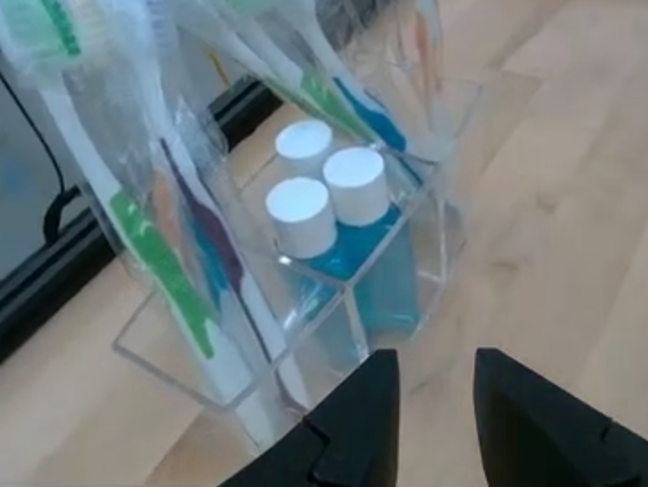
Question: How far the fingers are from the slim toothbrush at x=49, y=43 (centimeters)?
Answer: 11.6

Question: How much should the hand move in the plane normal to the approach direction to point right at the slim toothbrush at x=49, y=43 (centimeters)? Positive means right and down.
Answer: -8.8, -5.9

